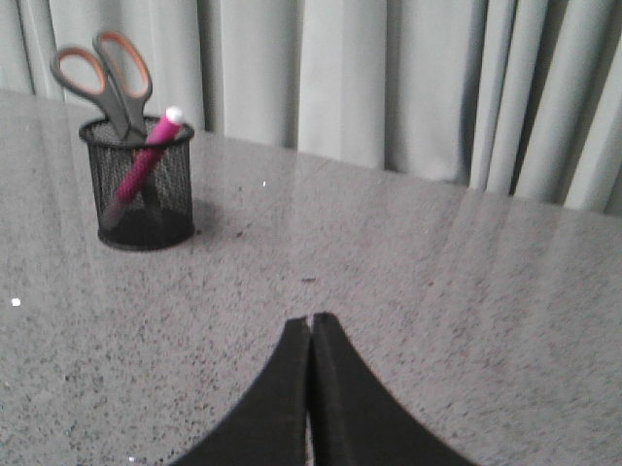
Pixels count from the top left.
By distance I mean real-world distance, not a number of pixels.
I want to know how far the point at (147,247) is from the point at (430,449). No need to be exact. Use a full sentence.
Going straight from the point at (147,247) to the point at (430,449) covers 38 cm.
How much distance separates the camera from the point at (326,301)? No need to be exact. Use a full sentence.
From the lens, the point at (326,301) is about 37 cm away.
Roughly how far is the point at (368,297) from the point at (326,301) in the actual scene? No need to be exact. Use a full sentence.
The distance from the point at (368,297) to the point at (326,301) is 4 cm.
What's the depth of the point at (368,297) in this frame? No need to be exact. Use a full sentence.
In camera coordinates, the point at (368,297) has a depth of 37 cm.
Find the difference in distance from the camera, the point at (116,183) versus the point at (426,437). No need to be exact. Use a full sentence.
Taking the point at (426,437) as the reference, the point at (116,183) is farther away by 32 cm.
